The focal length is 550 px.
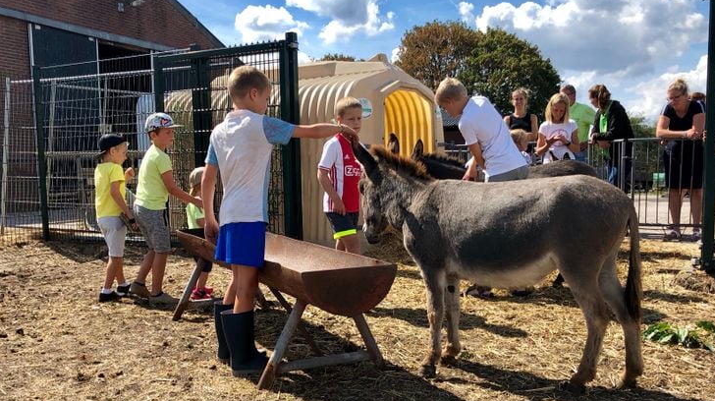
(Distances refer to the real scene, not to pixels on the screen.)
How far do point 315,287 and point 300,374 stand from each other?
1012mm

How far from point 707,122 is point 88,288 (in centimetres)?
739

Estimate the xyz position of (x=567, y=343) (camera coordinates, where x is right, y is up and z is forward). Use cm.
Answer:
(169, -115, 443)

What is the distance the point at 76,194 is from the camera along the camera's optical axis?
9.83 metres

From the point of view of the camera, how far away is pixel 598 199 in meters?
3.34

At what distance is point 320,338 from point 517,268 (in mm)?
1926

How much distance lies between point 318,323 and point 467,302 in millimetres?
1643

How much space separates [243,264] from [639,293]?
100 inches

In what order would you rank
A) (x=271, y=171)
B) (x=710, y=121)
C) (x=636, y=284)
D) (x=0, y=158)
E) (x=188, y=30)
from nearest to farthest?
(x=636, y=284)
(x=710, y=121)
(x=271, y=171)
(x=0, y=158)
(x=188, y=30)

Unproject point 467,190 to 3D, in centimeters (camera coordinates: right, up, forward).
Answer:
(79, 7, 393)

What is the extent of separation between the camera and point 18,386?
12.6 ft

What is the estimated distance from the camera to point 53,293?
21.1ft

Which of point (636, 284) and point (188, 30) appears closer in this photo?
point (636, 284)

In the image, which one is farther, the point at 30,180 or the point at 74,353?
the point at 30,180

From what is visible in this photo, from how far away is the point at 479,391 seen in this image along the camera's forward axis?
142 inches

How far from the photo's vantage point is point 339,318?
17.1 feet

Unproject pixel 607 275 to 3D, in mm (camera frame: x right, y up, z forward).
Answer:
(1614, -485, 3545)

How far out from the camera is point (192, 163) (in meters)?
8.38

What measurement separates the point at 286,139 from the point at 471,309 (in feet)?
9.48

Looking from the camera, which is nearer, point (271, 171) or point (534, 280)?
point (534, 280)

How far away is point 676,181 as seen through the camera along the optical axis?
8340 millimetres

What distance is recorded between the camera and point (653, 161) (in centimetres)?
2418

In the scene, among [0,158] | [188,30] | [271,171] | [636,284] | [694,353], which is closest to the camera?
[636,284]
